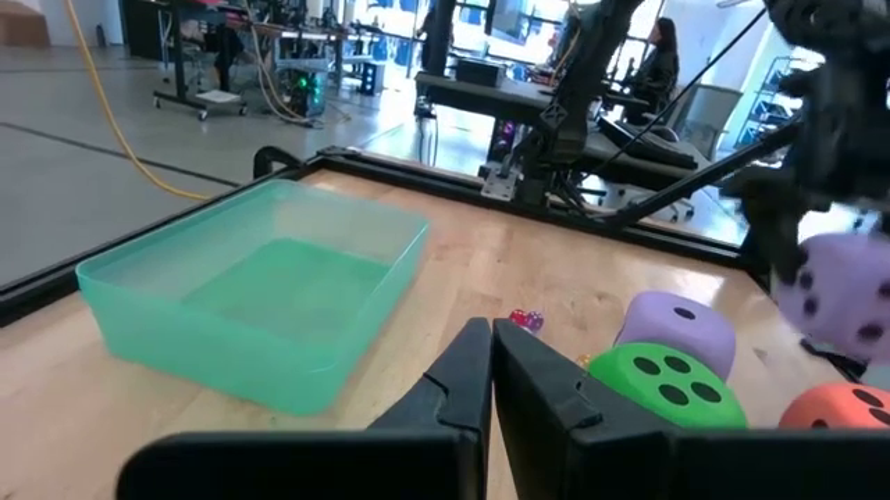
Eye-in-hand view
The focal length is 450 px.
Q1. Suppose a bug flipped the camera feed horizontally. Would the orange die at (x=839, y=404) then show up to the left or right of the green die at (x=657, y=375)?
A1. Left.

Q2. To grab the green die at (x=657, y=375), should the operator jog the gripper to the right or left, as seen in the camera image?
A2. Right.

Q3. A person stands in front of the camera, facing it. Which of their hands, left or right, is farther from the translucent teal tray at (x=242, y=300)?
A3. Left.

